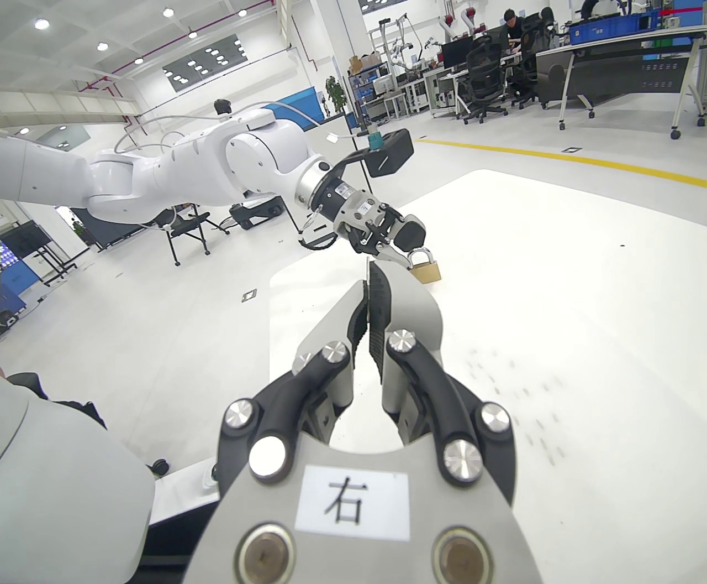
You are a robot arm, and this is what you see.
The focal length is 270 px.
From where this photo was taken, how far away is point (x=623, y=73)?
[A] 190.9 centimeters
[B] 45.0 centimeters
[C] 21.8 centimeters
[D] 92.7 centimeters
[A] 190.9 centimeters
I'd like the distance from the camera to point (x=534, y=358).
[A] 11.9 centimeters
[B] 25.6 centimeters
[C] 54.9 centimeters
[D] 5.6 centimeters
[B] 25.6 centimeters
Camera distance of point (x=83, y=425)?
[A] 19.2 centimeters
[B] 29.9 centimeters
[B] 29.9 centimeters
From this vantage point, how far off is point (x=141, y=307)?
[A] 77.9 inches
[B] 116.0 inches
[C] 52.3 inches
[B] 116.0 inches
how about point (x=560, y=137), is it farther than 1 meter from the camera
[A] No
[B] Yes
[B] Yes
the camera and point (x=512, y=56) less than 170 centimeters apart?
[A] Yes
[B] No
[B] No
